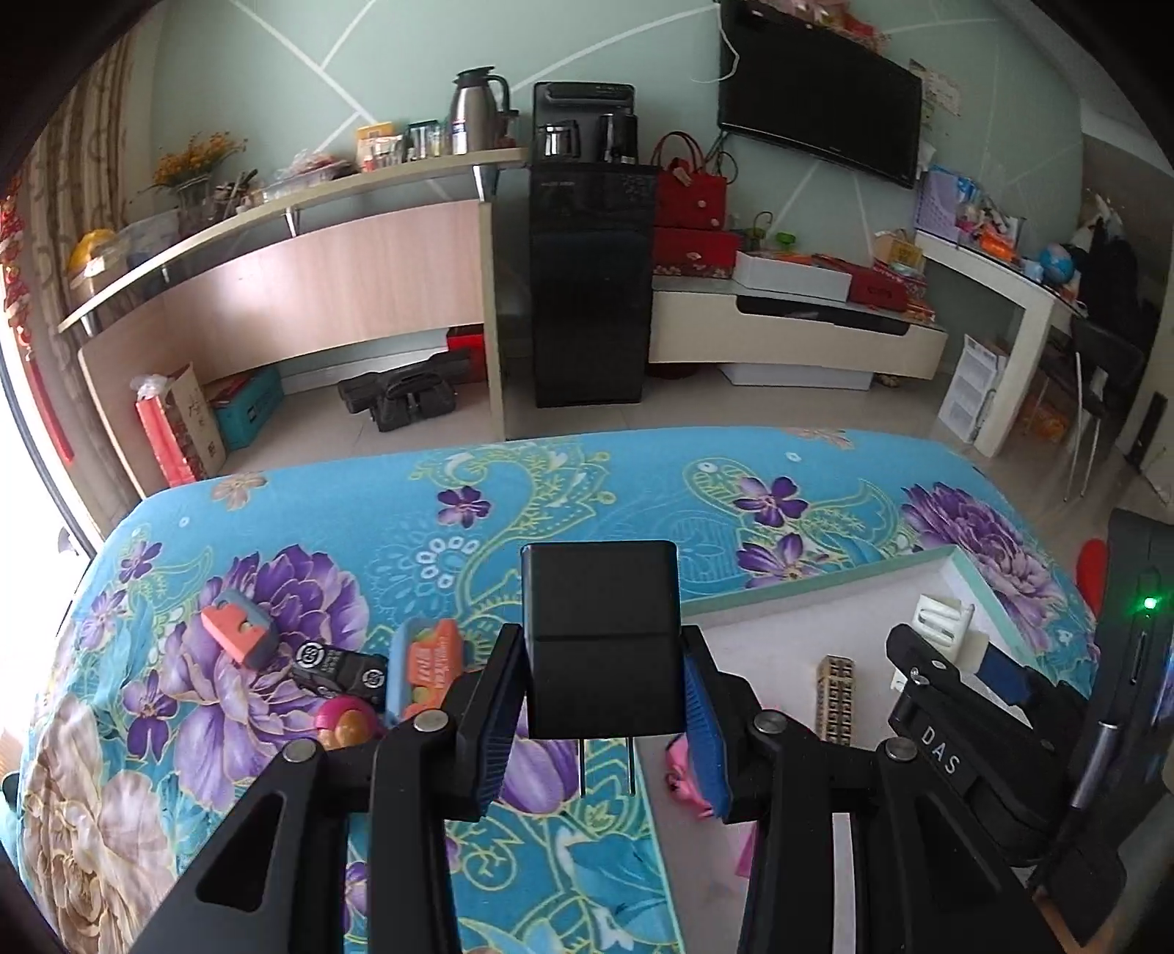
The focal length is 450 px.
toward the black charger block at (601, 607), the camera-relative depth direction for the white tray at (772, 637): closer
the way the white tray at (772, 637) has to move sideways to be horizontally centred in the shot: left.
